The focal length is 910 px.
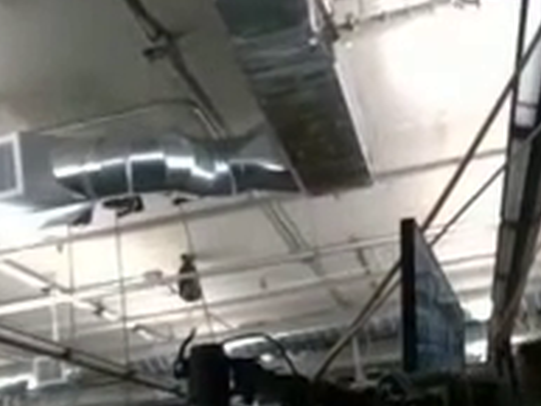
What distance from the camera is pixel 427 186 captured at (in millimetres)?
4701

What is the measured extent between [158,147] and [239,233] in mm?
1557

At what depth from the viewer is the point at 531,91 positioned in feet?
9.386

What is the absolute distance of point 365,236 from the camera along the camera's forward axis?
5.188m

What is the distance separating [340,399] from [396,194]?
138.77 inches

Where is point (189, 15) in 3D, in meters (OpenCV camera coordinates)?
(-0.297, -0.664, 3.386)

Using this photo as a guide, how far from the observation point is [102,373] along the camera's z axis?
4732 millimetres

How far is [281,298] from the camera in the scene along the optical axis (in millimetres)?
5435

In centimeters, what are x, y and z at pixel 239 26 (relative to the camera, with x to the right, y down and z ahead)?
(-9.5, -51.5, 279.7)

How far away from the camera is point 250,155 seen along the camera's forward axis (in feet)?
12.112

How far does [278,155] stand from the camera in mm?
3760

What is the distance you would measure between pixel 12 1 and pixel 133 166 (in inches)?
29.00

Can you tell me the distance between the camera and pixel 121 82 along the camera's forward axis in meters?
3.661

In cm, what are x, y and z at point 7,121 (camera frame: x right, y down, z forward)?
(-108.0, -32.4, 376.1)

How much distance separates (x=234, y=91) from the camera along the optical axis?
12.682 feet
